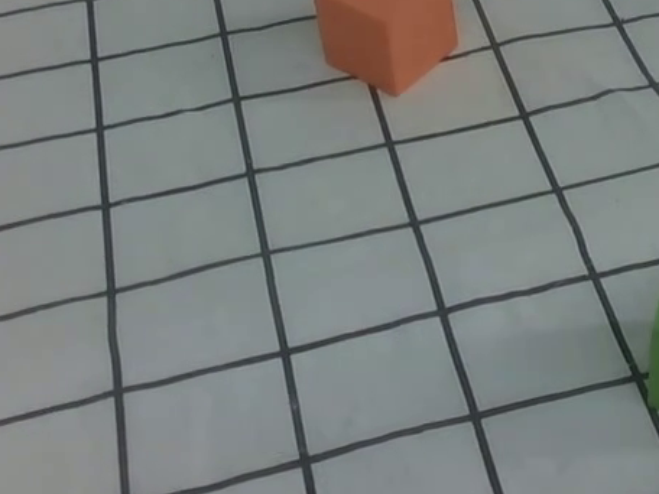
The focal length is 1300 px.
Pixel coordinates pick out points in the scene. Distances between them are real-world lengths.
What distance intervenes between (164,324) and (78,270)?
39mm

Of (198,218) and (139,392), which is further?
(198,218)

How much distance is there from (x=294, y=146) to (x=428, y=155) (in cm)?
4.8

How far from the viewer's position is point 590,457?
351 millimetres

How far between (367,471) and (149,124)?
17.1 cm

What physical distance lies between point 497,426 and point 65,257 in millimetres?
155

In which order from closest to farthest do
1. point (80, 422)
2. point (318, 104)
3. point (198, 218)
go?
point (80, 422)
point (198, 218)
point (318, 104)

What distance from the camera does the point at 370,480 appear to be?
0.357m

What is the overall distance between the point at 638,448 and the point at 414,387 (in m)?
0.066

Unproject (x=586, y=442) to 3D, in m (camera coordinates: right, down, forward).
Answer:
(0.070, 0.054, 0.354)

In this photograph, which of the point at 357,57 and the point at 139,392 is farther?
the point at 357,57

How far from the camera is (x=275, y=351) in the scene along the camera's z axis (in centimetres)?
39.3

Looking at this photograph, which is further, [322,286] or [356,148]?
[356,148]

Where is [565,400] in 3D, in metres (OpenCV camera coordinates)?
(0.066, 0.043, 0.365)

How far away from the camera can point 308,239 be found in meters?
0.423

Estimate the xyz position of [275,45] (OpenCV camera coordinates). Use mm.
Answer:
(-20, -76, 494)

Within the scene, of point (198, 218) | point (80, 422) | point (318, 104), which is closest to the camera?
point (80, 422)

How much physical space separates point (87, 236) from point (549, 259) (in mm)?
151

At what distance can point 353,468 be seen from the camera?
360mm

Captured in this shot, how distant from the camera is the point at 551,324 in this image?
384mm

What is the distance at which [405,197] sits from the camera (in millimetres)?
430

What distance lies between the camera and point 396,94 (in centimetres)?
46.4

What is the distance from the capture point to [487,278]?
0.400 m
